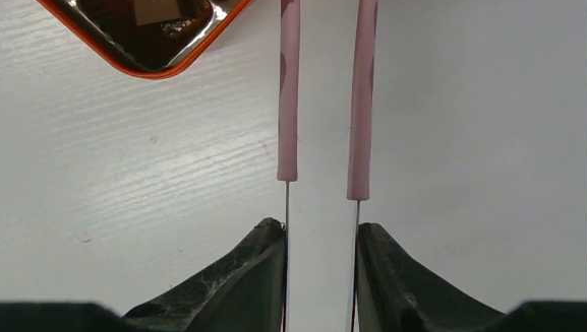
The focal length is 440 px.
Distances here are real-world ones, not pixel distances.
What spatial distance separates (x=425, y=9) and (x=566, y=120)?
0.12 m

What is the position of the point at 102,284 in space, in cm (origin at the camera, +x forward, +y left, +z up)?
(31.0, 13.0, -8.2)

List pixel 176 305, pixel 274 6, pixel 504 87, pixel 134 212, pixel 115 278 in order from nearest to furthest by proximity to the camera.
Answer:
pixel 176 305, pixel 274 6, pixel 504 87, pixel 134 212, pixel 115 278

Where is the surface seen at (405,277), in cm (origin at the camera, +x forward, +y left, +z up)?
(8.7, -2.3, -2.3)

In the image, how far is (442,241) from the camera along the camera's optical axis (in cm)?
30.7

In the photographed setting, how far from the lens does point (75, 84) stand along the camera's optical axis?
0.826 feet

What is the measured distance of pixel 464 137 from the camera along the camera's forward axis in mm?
273

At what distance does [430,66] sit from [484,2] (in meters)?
0.04

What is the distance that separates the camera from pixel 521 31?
0.25 m

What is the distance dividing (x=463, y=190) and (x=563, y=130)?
0.07 metres

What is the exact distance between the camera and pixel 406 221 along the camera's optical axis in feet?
0.98

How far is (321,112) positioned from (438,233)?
124 millimetres

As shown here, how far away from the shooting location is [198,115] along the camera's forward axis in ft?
0.86

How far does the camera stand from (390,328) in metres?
0.07

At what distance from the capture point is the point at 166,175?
277 millimetres

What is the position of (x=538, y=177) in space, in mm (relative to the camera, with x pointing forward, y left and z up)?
(288, -169, -8)

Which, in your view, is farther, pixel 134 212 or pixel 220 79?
pixel 134 212

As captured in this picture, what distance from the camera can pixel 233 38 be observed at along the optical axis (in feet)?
0.80

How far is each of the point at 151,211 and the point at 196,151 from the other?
0.05 meters

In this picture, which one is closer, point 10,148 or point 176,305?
point 176,305

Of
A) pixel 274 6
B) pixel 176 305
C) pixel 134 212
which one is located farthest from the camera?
pixel 134 212

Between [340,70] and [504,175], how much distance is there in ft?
0.44

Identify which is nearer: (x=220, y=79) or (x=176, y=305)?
(x=176, y=305)
